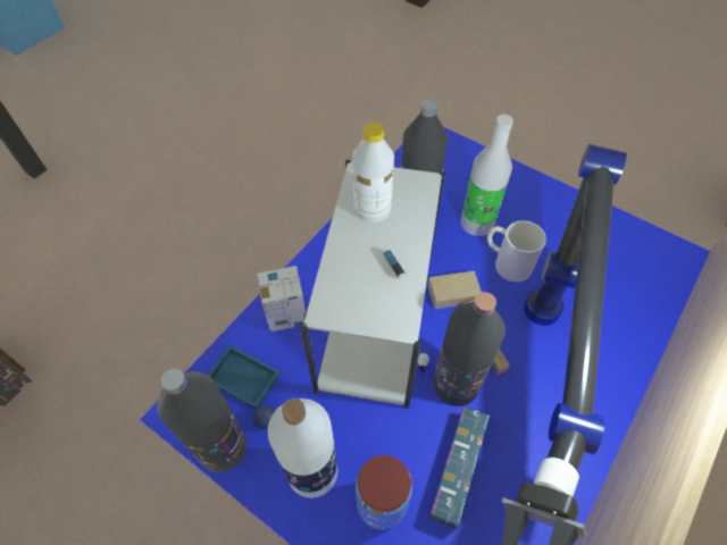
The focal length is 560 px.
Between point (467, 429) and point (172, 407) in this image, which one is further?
point (467, 429)

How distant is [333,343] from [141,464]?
1.129m

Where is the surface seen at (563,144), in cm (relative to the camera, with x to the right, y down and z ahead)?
(95.5, -60.9, 267.0)

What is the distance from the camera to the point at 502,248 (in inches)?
45.25

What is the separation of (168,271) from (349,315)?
1624mm

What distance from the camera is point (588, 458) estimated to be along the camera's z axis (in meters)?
0.987

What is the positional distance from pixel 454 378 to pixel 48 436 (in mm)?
1610

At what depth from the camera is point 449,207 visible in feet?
4.271

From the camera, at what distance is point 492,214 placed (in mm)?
1197

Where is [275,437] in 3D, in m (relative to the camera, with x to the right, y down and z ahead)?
(-0.119, 0.223, 0.757)

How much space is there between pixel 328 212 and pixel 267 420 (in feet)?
5.078

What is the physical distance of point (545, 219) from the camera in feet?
4.201

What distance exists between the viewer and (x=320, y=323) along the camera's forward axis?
843 mm

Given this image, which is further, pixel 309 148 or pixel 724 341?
pixel 309 148

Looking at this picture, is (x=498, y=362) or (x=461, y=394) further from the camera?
(x=498, y=362)

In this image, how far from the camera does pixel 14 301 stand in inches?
86.80

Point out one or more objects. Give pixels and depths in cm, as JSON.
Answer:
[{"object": "box", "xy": [459, 468], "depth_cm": 93.7}, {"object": "mug", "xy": [516, 259], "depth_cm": 112.6}, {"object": "bottle", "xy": [489, 182], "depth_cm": 111.1}]

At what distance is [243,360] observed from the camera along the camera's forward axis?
3.570 ft
